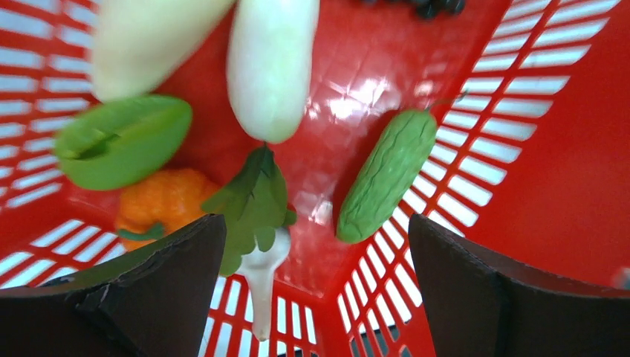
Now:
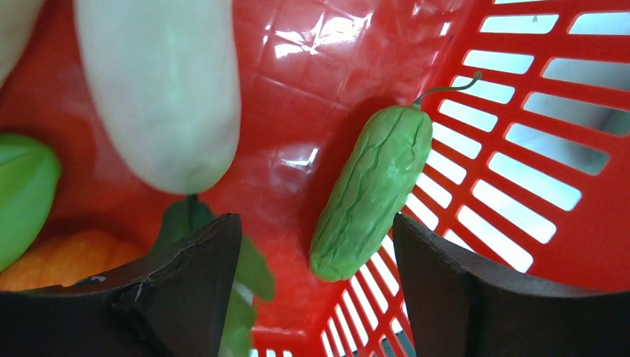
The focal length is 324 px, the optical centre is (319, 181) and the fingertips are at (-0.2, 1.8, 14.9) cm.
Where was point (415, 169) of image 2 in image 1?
[421, 152]
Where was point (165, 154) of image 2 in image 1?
[260, 108]
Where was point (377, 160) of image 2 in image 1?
[395, 142]
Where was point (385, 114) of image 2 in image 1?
[403, 113]
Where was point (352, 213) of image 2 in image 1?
[374, 179]
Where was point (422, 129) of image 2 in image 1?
[428, 124]
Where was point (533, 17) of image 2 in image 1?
[503, 59]
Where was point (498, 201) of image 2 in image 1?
[466, 188]
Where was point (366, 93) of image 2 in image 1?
[391, 105]
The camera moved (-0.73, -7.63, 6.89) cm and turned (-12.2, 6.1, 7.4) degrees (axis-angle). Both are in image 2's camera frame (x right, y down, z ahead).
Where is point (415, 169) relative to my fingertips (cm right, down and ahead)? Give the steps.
Same point in image 1: (421, 152)
Lens distortion: small
Corrected for the turn = (421, 152) rotated by (12.2, -6.1, -7.4) degrees = (379, 71)
Disparity in y = 71 - 169 = -98 px
Pixels from centre = 71 - 181 = -110 px
Depth = (focal length × move down - pixels from centre × move ahead) / disparity = (324 × (-7.63) - (-110) × 6.89) / (-98) = (-2472.12 - (-757.9)) / (-98) = -1714.22 / (-98) = 17.5 cm
Right of the camera = (x - centre x) × depth / focal length = (415 - 319) × 17.5 / 324 = 5.2 cm
Down from the camera = (y - centre y) × depth / focal length = (169 - 181) × 17.5 / 324 = -0.6 cm
From the fingertips = (right, down, depth) - fingertips = (5.2, -0.6, 17.5) - (-0.2, 1.8, 14.9) = (5.4, -2.4, 2.6) cm
Between the fingers? no
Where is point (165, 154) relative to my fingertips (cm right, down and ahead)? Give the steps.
Same point in image 1: (260, 108)
Lens distortion: small
Corrected for the turn = (260, 108) rotated by (12.2, -6.1, -7.4) degrees = (203, 39)
Disparity in y = 39 - 154 = -115 px
Pixels from centre = 39 - 181 = -142 px
Depth = (focal length × move down - pixels from centre × move ahead) / disparity = (324 × (-7.63) - (-142) × 6.89) / (-115) = (-2472.12 - (-978.38)) / (-115) = -1493.74 / (-115) = 13.0 cm
Right of the camera = (x - centre x) × depth / focal length = (165 - 319) × 13.0 / 324 = -6.2 cm
Down from the camera = (y - centre y) × depth / focal length = (154 - 181) × 13.0 / 324 = -1.1 cm
From the fingertips = (right, down, depth) - fingertips = (-6.2, -1.1, 13.0) - (-0.2, 1.8, 14.9) = (-6.0, -2.9, -1.9) cm
Between the fingers? no
